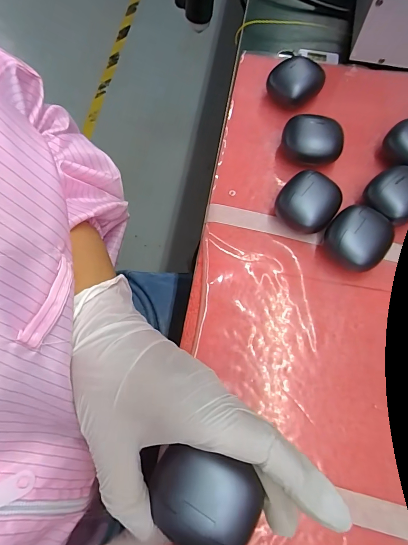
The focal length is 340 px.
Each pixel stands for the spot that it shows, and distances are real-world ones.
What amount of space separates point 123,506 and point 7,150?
0.562 ft

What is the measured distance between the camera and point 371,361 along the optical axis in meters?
0.267

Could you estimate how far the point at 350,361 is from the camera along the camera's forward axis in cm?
26.8

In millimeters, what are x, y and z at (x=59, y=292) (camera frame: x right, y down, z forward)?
(-70, 10, 163)

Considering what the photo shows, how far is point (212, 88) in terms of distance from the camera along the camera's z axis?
1967 millimetres

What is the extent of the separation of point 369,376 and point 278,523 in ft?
0.450

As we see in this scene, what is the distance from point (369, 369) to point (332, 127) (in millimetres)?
220

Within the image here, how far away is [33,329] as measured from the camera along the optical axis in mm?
155

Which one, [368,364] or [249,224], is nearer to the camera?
[368,364]

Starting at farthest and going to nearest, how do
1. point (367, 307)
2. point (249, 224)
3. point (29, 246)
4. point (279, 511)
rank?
point (249, 224), point (367, 307), point (279, 511), point (29, 246)

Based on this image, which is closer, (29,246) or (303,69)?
(29,246)

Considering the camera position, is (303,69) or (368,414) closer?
(368,414)

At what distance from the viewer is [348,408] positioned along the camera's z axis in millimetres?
256

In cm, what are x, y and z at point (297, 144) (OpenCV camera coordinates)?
(8.8, -12.1, 31.7)

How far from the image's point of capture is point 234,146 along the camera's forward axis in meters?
0.346

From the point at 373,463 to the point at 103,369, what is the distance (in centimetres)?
20.6

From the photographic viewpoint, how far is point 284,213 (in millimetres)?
298

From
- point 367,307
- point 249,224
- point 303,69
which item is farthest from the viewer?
point 303,69

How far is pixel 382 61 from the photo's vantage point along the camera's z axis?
0.377 meters

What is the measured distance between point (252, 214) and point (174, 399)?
203mm

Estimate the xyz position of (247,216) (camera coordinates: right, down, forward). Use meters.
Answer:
(0.041, -0.053, 0.316)

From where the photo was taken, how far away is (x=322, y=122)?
0.318 meters

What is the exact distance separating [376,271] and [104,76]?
1631 mm
